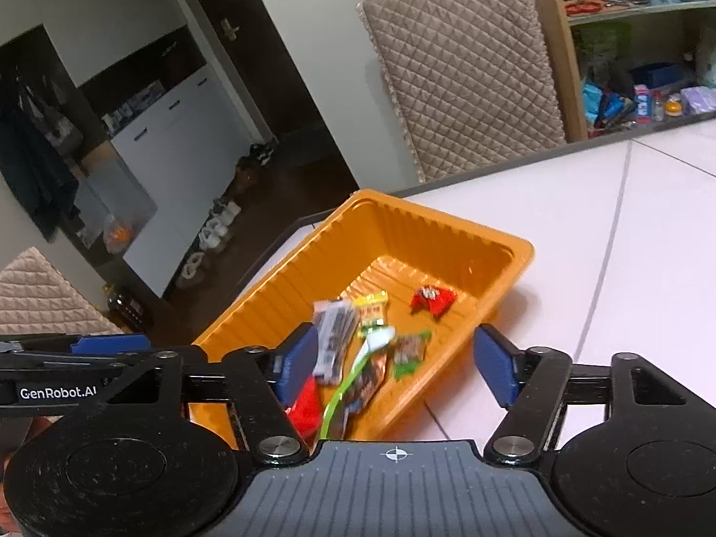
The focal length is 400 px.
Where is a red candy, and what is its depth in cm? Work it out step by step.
Location: (430, 298)
Edges: (414, 295), (449, 306)
Size in pixels = sqrt((449 - 414)**2 + (306 - 295)**2) = 37 px
True size ~ 3.3 cm
Depth = focal length * true size / size in pixels = 400 * 3.3 / 37 = 35.7 cm
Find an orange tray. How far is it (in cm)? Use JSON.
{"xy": [395, 245], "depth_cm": 41.2}
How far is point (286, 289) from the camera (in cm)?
38.2
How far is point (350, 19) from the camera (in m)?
1.09
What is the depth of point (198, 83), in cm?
242.9
